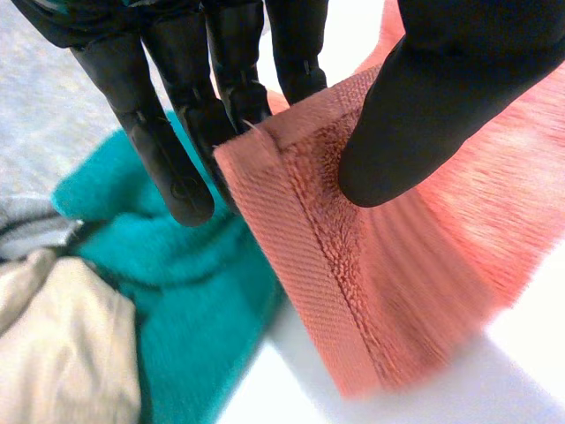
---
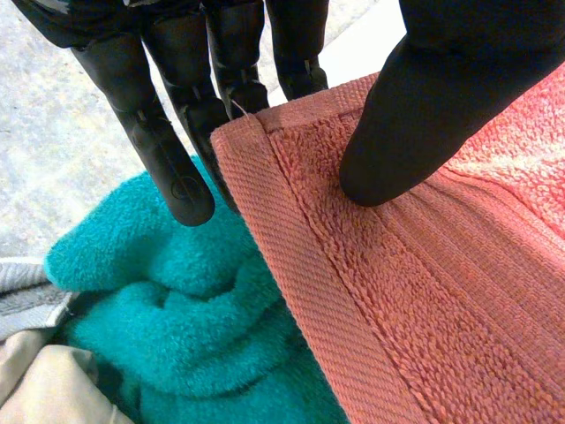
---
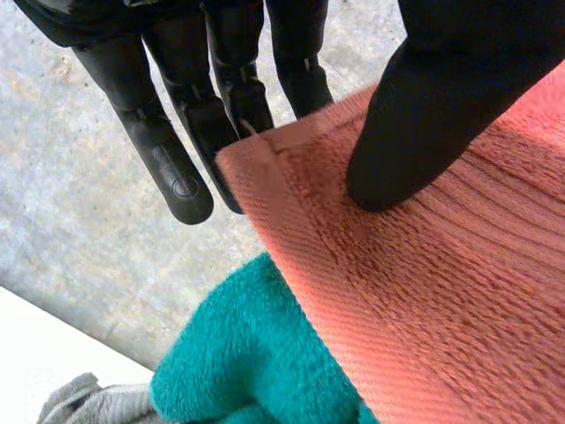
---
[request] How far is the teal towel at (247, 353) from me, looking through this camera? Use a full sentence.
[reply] The camera sees the teal towel at (247, 353) at a depth of 16.2 cm.
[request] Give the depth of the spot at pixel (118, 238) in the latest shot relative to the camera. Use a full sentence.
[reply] The image puts the spot at pixel (118, 238) in the latest shot at a depth of 54.4 cm.
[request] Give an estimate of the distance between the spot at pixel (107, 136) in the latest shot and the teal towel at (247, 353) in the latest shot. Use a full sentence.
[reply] The distance separating the spot at pixel (107, 136) in the latest shot and the teal towel at (247, 353) in the latest shot is roughly 46.8 cm.
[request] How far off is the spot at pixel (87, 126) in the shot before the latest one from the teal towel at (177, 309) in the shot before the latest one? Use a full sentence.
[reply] Measured in 3D, the distance from the teal towel at (177, 309) in the shot before the latest one to the spot at pixel (87, 126) in the shot before the latest one is 47.6 cm.
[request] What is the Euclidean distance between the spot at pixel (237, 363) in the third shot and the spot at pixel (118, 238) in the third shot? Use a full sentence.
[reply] The distance from the spot at pixel (237, 363) in the third shot to the spot at pixel (118, 238) in the third shot is 44.6 cm.
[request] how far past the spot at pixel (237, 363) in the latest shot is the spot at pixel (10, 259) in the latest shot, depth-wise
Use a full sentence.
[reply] The front-to-back separation from the spot at pixel (237, 363) in the latest shot back to the spot at pixel (10, 259) in the latest shot is 35.6 cm.
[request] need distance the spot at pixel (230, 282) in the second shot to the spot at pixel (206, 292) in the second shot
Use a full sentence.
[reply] Taking depth into account, the spot at pixel (230, 282) in the second shot and the spot at pixel (206, 292) in the second shot are 1.8 cm apart.
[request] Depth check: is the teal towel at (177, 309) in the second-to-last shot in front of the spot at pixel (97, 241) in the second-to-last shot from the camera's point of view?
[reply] Yep
